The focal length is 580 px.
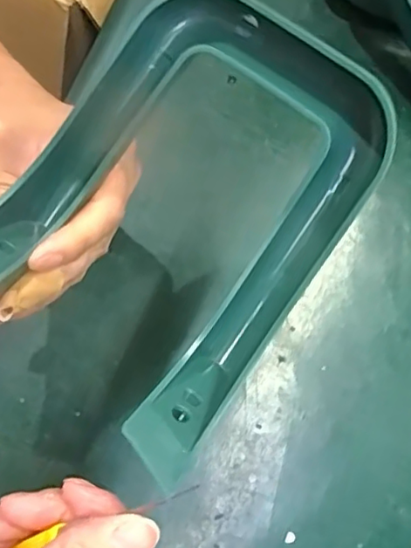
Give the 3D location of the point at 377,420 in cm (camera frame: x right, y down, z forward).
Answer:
(9.8, 8.5, 34.0)

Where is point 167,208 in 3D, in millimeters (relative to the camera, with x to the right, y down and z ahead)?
(-24, -41, 360)

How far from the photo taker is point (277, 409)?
33.6 cm

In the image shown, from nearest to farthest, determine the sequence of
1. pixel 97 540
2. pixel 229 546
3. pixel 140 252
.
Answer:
pixel 97 540
pixel 229 546
pixel 140 252

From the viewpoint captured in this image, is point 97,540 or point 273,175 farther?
point 273,175

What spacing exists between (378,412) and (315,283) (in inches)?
3.26

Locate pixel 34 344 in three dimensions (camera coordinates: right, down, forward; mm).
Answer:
(-99, 41, 326)

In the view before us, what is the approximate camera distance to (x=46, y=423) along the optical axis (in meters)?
0.319

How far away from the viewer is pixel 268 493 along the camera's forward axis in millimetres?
325

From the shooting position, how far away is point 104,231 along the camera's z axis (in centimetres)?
24.6

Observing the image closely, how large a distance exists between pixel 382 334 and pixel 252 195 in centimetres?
11.5

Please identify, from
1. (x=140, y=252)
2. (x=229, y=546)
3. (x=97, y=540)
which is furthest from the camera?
(x=140, y=252)

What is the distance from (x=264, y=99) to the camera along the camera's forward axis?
1.230 feet

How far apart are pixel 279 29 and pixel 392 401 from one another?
0.222 m

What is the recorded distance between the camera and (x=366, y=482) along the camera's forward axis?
0.330 meters

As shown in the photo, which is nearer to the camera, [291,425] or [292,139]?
[291,425]

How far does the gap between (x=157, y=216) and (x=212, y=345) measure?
146mm

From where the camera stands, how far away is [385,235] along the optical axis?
0.365m

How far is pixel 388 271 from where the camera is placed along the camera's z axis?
0.362m

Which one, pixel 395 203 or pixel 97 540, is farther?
pixel 395 203

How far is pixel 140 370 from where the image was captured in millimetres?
330

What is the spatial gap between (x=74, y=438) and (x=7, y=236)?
13.8 centimetres

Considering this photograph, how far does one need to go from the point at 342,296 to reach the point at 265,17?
185 millimetres
